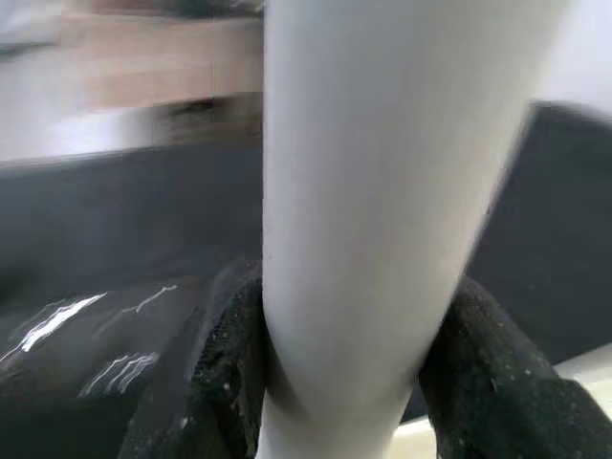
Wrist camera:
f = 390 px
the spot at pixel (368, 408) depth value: 7 cm
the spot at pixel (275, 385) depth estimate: 7 cm
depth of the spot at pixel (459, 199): 5 cm
